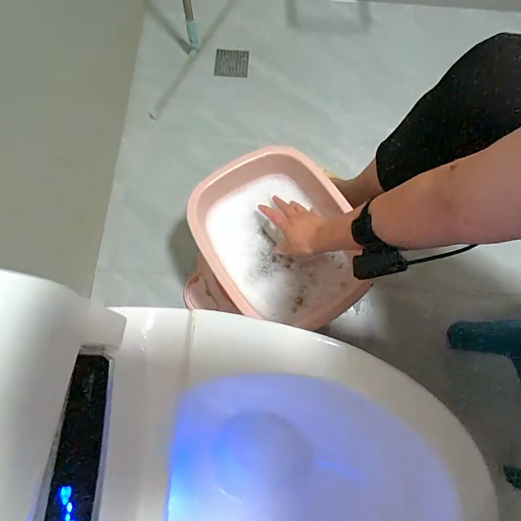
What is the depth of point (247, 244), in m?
0.66
